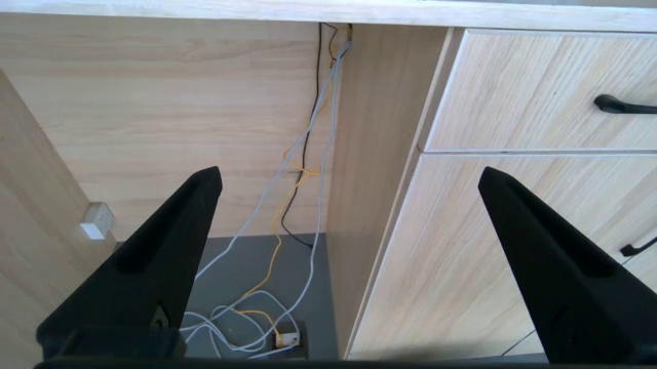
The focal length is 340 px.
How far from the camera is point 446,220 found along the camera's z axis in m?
0.451

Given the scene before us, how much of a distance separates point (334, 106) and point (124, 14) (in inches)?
23.10

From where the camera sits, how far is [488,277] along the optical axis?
56.6cm

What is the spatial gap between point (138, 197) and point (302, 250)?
525mm

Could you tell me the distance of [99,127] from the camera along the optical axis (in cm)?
82.6

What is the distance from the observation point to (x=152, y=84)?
756mm

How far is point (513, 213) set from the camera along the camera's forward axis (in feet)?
0.344

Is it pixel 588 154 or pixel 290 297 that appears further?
pixel 290 297

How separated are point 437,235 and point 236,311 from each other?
29.30 inches

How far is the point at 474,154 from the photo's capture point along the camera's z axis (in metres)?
0.375

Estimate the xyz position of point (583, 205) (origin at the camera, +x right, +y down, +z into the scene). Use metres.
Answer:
(0.368, 0.009, 0.480)

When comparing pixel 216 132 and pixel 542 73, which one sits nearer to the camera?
pixel 542 73

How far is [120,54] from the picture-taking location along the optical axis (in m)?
0.704

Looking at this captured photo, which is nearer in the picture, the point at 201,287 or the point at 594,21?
the point at 594,21

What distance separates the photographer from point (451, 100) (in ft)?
1.035

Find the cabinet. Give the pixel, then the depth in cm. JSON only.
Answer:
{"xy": [533, 92], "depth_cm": 31.7}

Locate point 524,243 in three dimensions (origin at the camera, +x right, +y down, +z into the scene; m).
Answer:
(0.059, 0.013, 0.100)

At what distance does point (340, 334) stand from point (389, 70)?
2.288 ft
